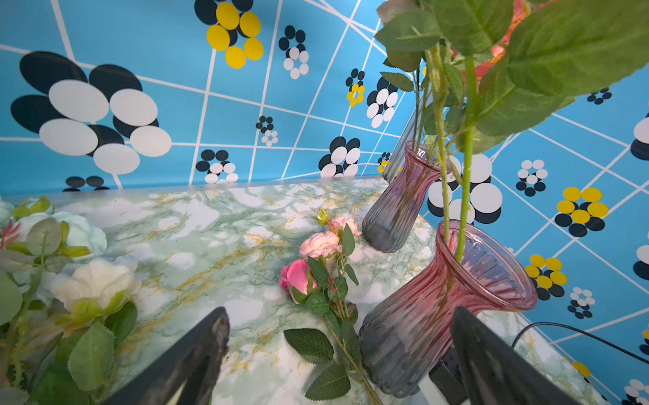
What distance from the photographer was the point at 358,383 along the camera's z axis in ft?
0.969

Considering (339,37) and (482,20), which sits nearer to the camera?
(482,20)

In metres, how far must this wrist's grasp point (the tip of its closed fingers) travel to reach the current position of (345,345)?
0.266

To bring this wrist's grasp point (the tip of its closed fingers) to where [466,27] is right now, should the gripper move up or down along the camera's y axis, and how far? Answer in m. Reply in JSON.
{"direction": "up", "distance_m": 0.131}

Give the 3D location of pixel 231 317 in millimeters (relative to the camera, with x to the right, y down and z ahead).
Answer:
(-138, 158, 301)

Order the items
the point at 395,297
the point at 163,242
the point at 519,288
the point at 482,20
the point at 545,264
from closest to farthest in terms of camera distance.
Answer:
the point at 482,20 → the point at 519,288 → the point at 395,297 → the point at 163,242 → the point at 545,264

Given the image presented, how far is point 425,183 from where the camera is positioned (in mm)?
426

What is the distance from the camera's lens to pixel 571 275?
50.6 cm

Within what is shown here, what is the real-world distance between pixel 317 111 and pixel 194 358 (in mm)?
535

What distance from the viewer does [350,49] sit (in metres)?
0.503

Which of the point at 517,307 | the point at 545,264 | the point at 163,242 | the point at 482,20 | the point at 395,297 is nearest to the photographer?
the point at 482,20

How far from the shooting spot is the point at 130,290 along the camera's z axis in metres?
0.263

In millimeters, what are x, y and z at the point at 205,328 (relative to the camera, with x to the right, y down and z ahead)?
(-46, 46, 80)

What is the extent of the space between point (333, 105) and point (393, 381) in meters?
0.519

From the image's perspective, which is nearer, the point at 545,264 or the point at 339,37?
the point at 339,37

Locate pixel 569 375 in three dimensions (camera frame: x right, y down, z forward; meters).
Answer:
(0.443, 0.331, 0.431)

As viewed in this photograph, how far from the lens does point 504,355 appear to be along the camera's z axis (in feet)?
0.223

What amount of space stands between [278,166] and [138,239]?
32.1cm

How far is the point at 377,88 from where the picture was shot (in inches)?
24.24

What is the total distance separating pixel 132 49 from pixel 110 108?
94 millimetres

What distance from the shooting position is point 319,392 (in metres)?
0.267

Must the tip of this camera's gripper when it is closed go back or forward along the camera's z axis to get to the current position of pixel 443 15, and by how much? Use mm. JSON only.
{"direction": "forward", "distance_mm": 26}

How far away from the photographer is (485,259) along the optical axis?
0.250m

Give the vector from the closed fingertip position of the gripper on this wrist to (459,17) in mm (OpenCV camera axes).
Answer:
(64, -135, 22)

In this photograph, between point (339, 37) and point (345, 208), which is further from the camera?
point (345, 208)

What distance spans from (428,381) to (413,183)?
0.287 metres

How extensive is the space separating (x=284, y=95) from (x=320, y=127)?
0.132m
